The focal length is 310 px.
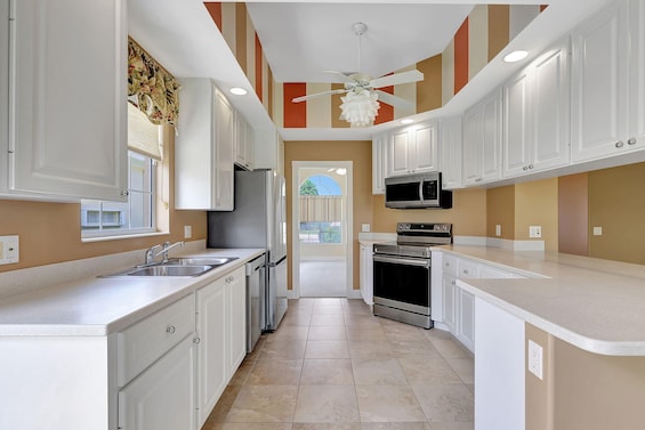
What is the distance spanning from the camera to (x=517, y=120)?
235 cm

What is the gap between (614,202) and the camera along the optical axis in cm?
349

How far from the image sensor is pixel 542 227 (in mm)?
2770

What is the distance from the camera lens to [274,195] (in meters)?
3.32

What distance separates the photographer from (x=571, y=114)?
5.98 feet

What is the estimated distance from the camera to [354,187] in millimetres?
4575

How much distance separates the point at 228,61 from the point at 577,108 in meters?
2.28

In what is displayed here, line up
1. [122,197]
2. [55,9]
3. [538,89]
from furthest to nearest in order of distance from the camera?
[538,89], [122,197], [55,9]

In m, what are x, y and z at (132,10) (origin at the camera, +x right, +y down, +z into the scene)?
(-1.04, -1.13, 1.76)

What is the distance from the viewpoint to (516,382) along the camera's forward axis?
3.81 feet

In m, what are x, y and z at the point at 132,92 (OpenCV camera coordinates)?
(-1.17, -0.75, 1.96)

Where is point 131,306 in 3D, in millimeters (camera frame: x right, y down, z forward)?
(-674, 325, 1115)

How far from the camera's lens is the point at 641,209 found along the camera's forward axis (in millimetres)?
3311

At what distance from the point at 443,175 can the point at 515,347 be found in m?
2.62

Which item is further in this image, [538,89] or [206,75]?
[206,75]

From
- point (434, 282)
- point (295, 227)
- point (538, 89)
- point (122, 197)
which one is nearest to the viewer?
point (122, 197)

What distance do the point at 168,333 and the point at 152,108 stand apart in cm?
158

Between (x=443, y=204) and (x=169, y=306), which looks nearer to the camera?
(x=169, y=306)

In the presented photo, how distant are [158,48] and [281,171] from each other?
2.46 m

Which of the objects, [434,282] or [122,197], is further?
[434,282]

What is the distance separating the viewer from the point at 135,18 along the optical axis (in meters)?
1.83

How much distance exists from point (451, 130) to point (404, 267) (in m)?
1.64

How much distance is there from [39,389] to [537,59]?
3.10 m
